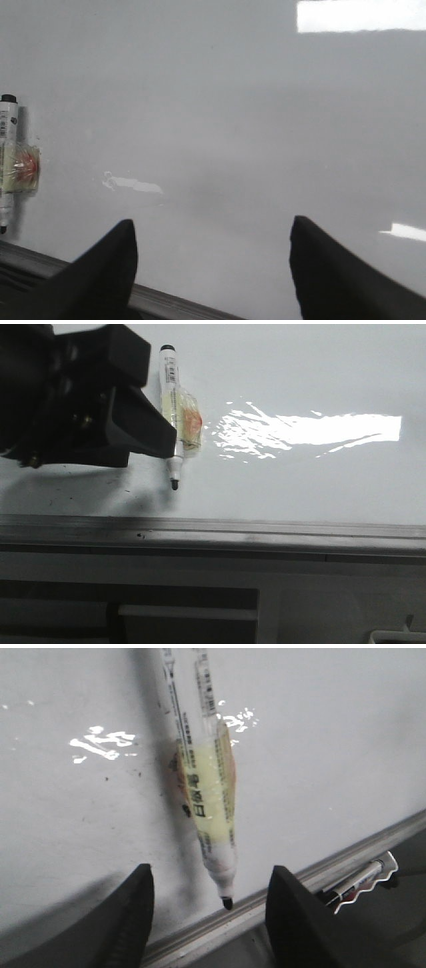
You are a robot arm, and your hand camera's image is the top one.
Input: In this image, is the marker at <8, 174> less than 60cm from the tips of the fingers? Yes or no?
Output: Yes.
